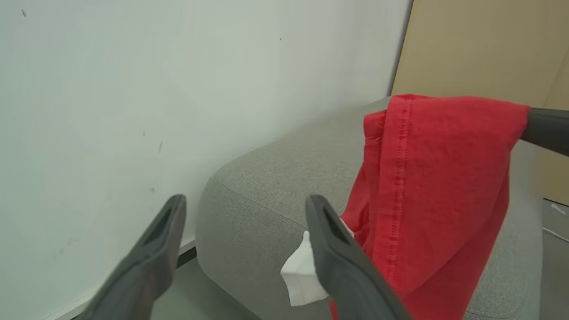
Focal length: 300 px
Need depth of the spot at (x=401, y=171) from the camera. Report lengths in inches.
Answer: 9.4 inches.
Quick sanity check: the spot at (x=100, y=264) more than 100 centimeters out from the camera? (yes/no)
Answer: No.
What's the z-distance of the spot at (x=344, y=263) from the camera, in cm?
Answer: 8.8 centimeters.
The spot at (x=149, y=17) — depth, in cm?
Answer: 51.8 centimeters.
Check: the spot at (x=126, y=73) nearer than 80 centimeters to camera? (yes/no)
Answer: Yes.
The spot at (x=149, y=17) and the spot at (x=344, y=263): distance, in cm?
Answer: 57.1 centimeters.
